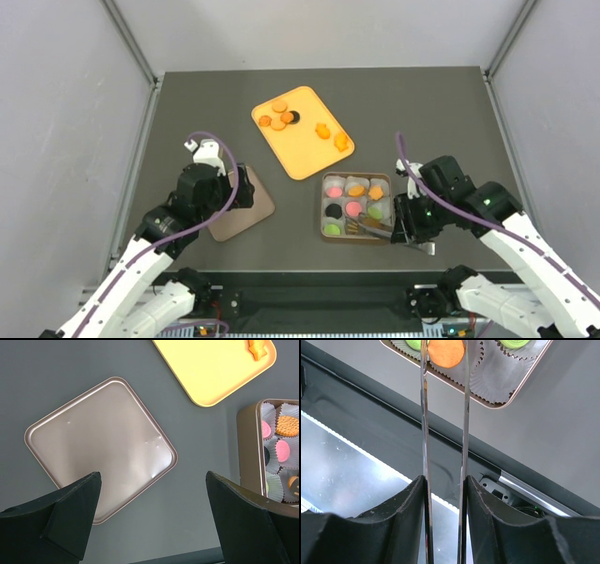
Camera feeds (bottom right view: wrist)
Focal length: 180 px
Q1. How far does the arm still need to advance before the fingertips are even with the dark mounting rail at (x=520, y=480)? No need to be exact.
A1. Approximately 8 centimeters.

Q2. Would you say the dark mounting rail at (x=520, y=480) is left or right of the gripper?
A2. Right.

